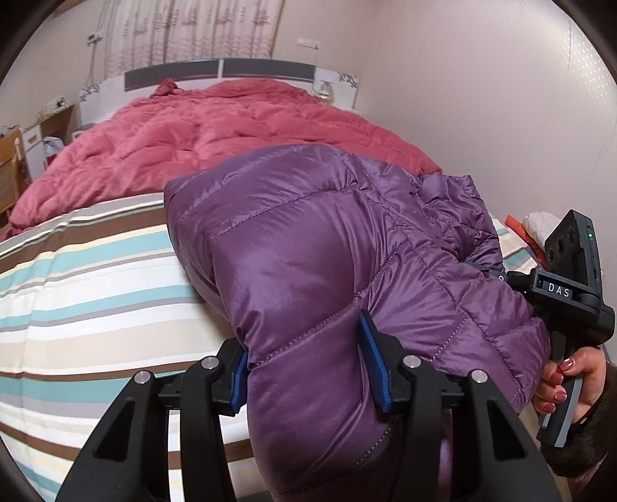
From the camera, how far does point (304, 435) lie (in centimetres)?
7.3

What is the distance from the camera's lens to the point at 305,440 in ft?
0.236

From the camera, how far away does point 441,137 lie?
4.348 ft

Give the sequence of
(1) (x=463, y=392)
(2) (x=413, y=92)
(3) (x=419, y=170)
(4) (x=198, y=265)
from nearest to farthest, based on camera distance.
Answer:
(1) (x=463, y=392) < (4) (x=198, y=265) < (3) (x=419, y=170) < (2) (x=413, y=92)

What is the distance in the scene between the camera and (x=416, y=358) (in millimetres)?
78

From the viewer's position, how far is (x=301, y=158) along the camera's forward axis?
172mm

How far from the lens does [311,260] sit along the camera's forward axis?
116 mm

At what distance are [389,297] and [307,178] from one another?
95 mm

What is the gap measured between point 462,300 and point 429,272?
2.9cm

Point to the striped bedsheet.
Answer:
[77, 278]

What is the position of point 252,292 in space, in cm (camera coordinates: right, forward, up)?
(-2.4, 10.1, -1.5)

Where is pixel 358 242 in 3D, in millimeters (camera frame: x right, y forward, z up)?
(29, 136, 9)

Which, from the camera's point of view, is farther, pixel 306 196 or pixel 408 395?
pixel 306 196

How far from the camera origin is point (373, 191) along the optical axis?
179 millimetres

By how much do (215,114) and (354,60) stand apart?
6.434 ft

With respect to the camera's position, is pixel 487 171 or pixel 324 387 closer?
pixel 324 387

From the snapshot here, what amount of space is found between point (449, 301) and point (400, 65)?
2238 mm

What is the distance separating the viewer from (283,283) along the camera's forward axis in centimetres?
10.5
